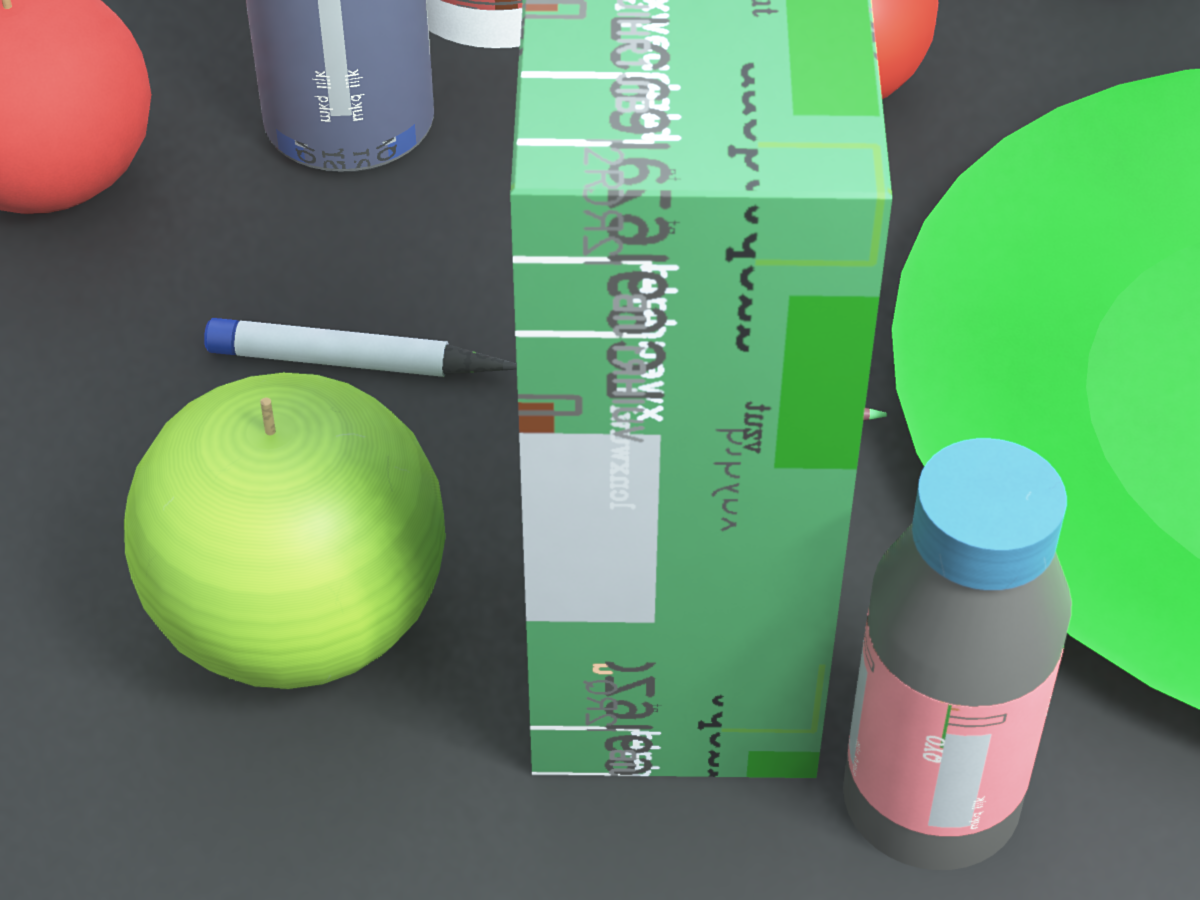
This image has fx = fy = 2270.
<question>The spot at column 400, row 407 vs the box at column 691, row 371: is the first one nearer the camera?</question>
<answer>no</answer>
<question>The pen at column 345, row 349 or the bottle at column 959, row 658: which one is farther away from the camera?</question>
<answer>pen</answer>
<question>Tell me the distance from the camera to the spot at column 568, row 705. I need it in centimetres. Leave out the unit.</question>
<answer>52.6</answer>
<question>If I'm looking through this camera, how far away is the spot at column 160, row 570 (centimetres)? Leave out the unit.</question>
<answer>52.5</answer>
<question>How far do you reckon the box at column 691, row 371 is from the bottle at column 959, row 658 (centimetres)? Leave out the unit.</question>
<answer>8.7</answer>
